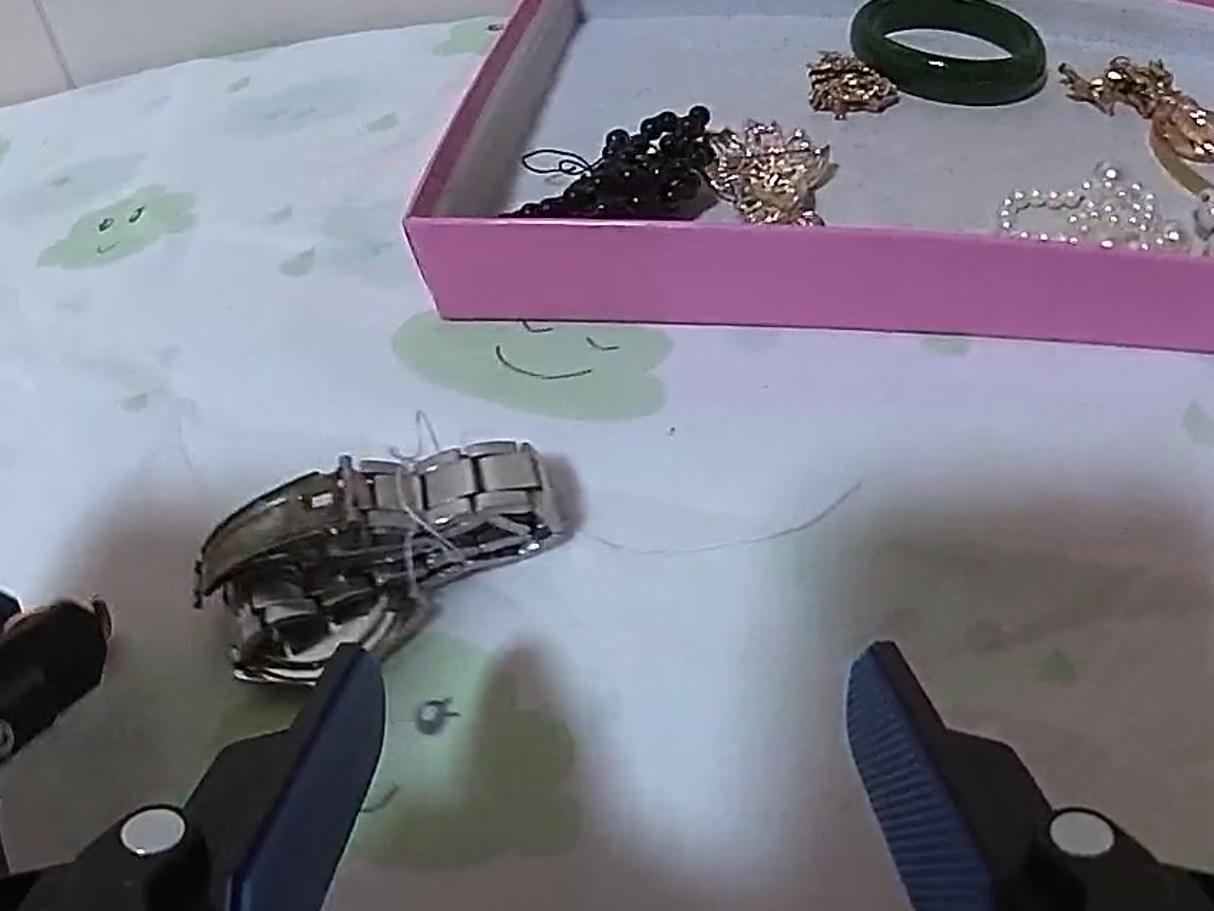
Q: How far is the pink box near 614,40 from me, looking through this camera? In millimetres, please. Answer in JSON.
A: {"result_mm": 308}
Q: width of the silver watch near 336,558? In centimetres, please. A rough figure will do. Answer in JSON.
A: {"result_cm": 3}
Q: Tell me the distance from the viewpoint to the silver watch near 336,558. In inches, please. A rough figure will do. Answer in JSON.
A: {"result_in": 6}
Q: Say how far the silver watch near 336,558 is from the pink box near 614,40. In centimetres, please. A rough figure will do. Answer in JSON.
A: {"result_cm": 24}
